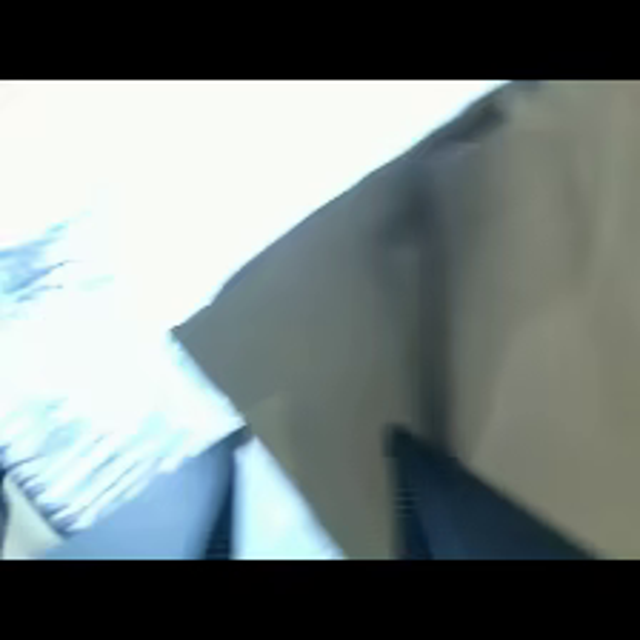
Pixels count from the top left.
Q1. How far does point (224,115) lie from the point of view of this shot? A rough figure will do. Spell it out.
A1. Two hundred three millimetres

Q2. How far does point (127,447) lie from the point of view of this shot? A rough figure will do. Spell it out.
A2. Two hundred eighteen millimetres

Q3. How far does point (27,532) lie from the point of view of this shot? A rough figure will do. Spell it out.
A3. Two hundred fourteen millimetres

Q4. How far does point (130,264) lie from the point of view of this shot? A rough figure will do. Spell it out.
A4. Two hundred five millimetres

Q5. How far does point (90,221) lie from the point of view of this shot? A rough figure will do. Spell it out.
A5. One hundred ninety-eight millimetres

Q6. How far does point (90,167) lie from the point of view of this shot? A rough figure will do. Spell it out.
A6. One hundred ninety-five millimetres

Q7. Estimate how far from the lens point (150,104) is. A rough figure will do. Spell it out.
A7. One hundred ninety-five millimetres

